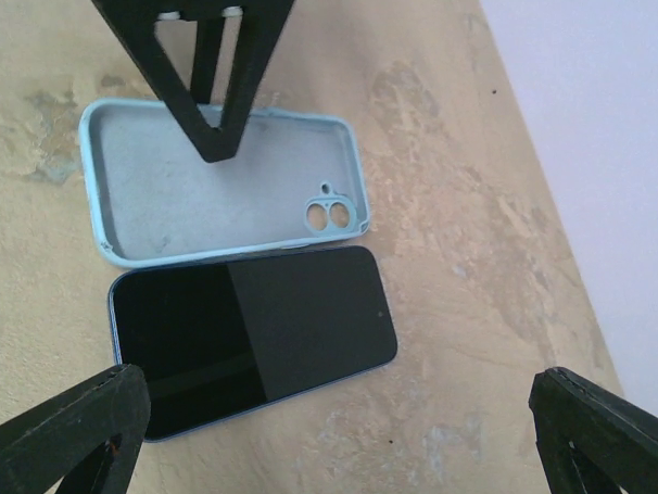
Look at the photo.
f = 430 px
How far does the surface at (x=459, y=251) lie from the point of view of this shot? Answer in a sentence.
Measured from the camera, the surface at (x=459, y=251) is 12.7 inches away.

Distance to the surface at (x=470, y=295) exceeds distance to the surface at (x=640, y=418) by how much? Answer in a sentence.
The range offset of the surface at (x=470, y=295) beyond the surface at (x=640, y=418) is 9.7 inches.

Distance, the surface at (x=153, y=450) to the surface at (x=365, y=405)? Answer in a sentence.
Taking depth into account, the surface at (x=153, y=450) and the surface at (x=365, y=405) are 4.4 inches apart.

